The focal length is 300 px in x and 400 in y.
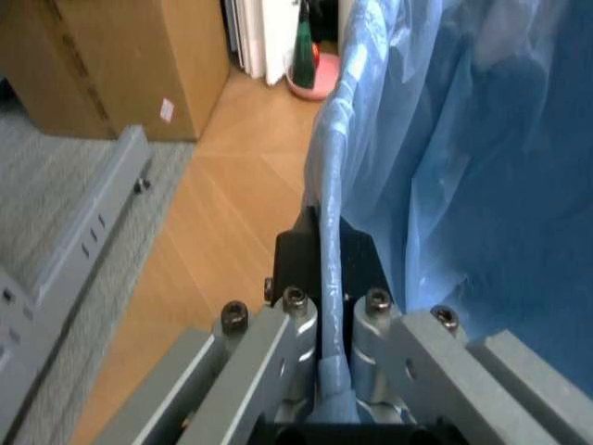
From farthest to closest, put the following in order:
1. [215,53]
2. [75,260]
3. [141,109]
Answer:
1. [215,53]
2. [141,109]
3. [75,260]

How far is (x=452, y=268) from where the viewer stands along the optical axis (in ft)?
0.832

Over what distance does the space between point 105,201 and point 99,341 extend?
216 mm

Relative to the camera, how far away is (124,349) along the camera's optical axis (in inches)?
20.68

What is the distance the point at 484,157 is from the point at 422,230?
0.196ft

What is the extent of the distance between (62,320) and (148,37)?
1.617 feet

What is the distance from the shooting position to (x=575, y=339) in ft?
0.672

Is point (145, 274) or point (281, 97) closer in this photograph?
point (145, 274)

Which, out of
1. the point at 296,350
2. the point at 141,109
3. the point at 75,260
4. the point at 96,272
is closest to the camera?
the point at 296,350

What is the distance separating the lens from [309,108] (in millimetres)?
908

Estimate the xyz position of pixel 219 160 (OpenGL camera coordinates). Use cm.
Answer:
(-20.3, 12.7, -80.3)

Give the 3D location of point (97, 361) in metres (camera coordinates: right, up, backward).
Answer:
(-0.343, -0.179, -0.517)

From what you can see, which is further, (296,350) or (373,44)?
(373,44)

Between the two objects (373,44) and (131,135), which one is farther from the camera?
(131,135)

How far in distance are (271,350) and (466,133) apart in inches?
7.47

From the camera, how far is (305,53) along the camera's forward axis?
0.899 meters

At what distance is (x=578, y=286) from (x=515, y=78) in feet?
0.380

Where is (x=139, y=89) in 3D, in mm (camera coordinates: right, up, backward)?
(-406, 263, -777)

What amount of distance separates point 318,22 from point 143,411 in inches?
51.03

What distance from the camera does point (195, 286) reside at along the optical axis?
0.589 metres

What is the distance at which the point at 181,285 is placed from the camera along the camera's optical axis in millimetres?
593

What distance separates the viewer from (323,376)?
9.1 cm

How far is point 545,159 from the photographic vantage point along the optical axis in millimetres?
189
